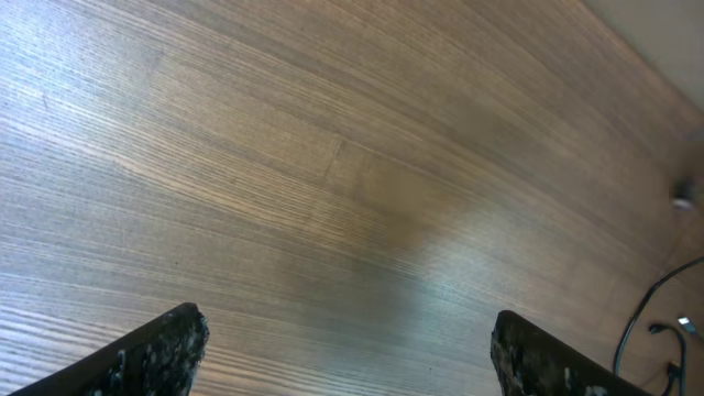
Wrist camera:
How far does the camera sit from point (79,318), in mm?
Around 280 millimeters.
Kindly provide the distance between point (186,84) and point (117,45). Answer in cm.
Around 5.4 centimeters.
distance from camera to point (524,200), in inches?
Around 17.2 inches.
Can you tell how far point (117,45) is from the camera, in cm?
Around 26.9 centimeters.
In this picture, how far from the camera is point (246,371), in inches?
Around 13.2 inches.
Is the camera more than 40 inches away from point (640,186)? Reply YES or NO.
NO.
